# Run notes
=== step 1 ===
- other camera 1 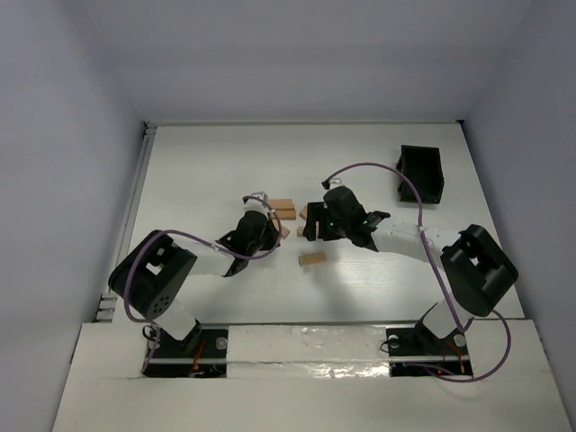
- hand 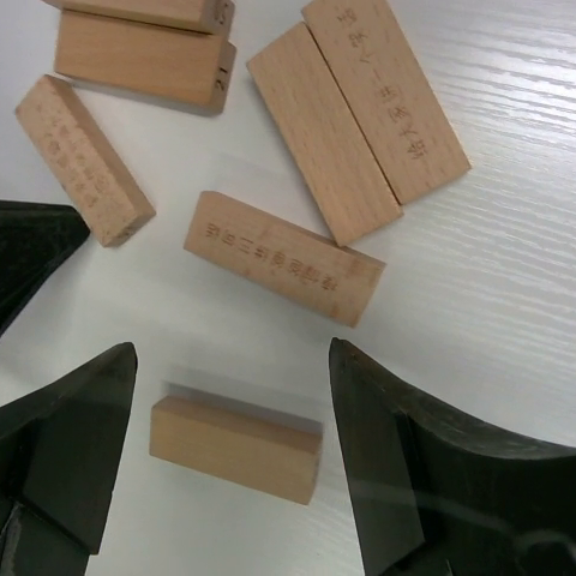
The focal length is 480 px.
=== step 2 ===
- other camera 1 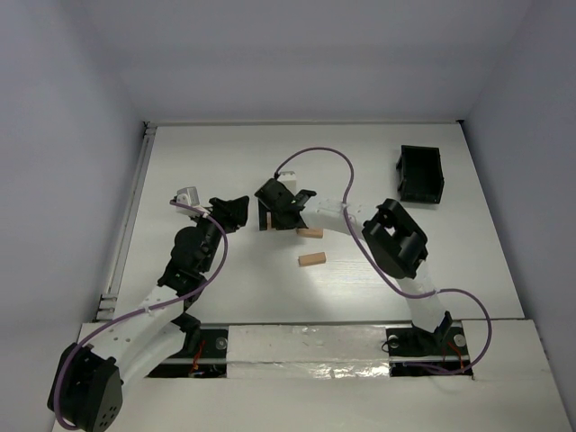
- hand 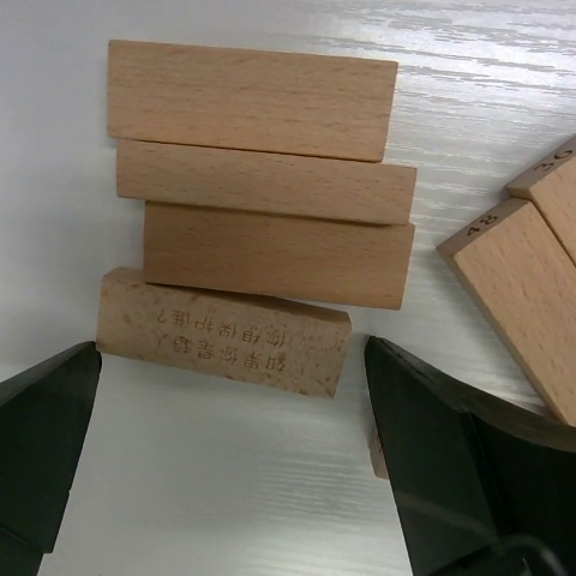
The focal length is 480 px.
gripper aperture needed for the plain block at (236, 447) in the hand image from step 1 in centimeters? 2.8 cm.
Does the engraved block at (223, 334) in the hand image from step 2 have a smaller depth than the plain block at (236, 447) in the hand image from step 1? Yes.
